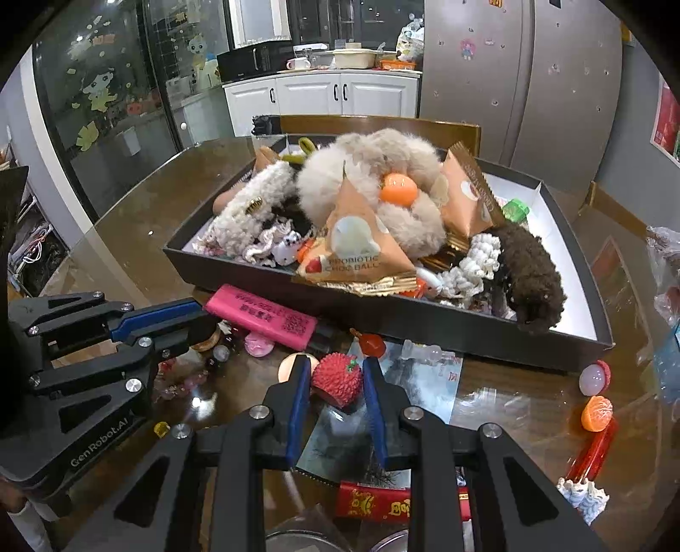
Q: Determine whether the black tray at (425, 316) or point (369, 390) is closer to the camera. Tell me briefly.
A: The closer one is point (369, 390).
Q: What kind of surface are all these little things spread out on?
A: A shiny brown tabletop
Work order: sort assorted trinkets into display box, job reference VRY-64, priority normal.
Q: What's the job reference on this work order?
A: VRY-64
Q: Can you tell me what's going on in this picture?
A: Black gripper jaws with blue tips are around a small red bumpy object on a table cluttered with trinkets, in front of a box holding fluffy items and snack packets.
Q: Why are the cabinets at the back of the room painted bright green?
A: The cabinets at the back are actually white, not green.
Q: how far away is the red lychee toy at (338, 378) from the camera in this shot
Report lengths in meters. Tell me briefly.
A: 0.107 m from the camera.
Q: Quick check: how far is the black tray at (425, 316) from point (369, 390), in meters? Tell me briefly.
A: It's about 0.050 m.
